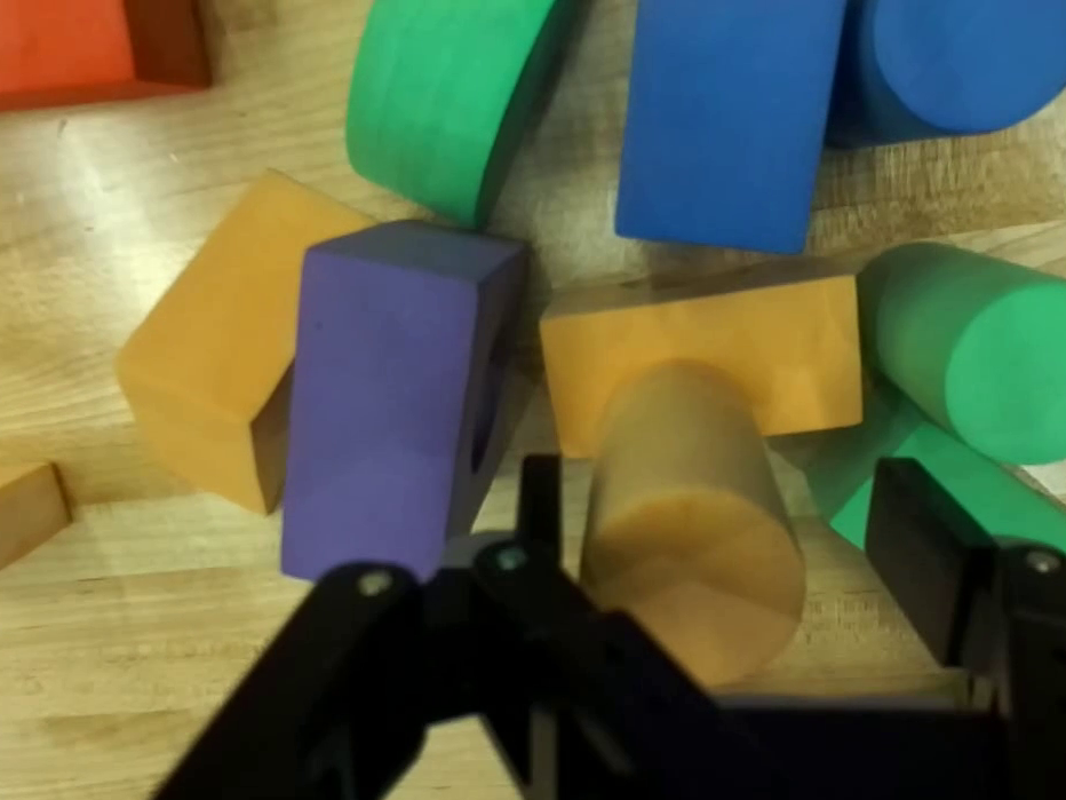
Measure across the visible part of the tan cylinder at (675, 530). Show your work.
True size ~ 3.6 cm
Edge pixels: (580, 564), (780, 494)
Size in the image = sqrt((780 - 580)**2 + (564 - 494)**2) = 212 px
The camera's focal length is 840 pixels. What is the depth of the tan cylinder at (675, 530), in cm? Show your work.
Depth = focal length * true size / size in the image = 840 * 3.6 / 212 = 14.3 cm
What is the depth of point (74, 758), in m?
0.302
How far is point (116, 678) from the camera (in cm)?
29.0
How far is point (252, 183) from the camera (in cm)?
23.9
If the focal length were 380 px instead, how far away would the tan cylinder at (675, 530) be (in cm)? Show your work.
Depth = focal length * true size / size in the image = 380 * 3.6 / 212 = 6.5 cm
